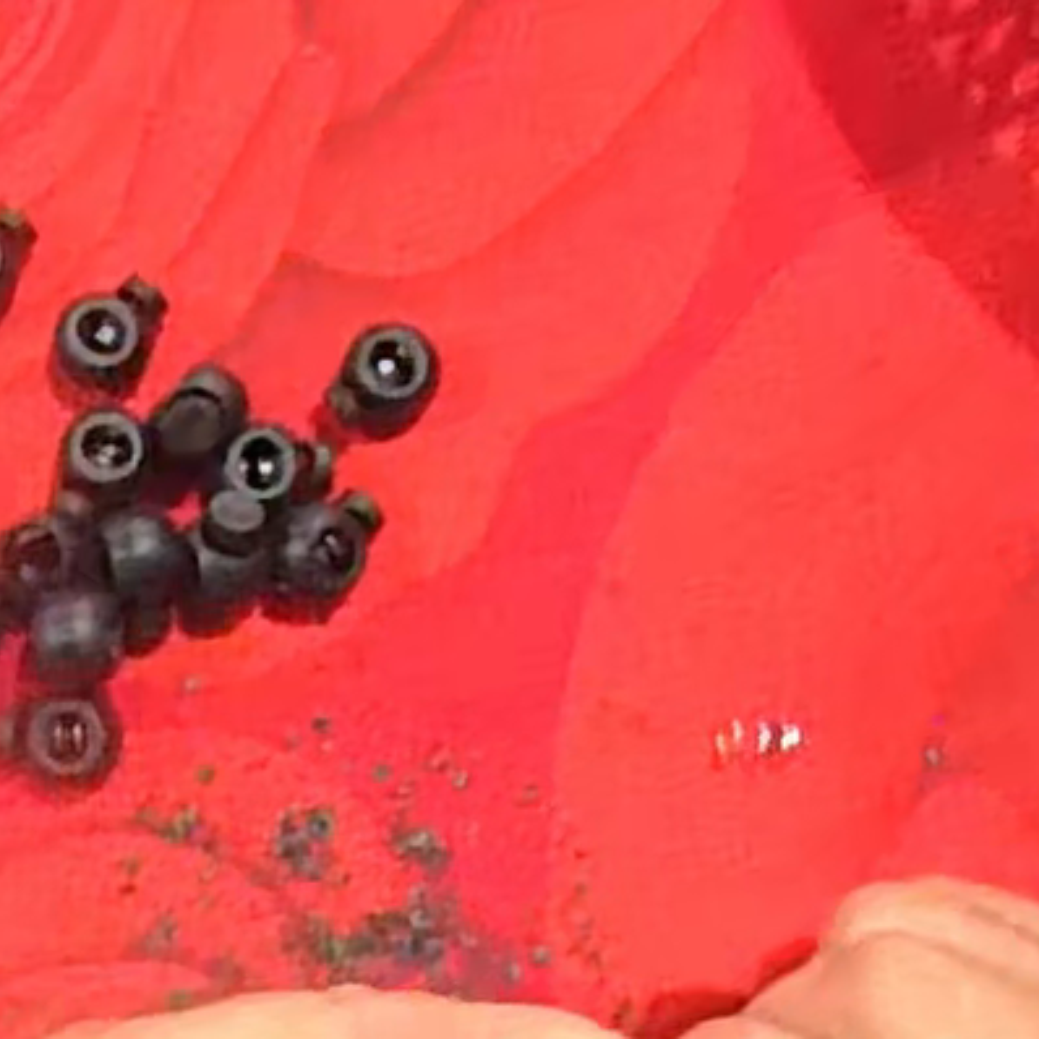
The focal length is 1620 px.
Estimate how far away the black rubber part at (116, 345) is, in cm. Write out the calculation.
Edges: (120, 284), (119, 399)
Actual size ≈ 1.9 cm
Size in the image = sqrt((120 - 119)^2 + (399 - 284)^2) = 115 px
Depth = focal length * actual size / size in the image = 1620 * 1.9 / 115 = 26.8 cm
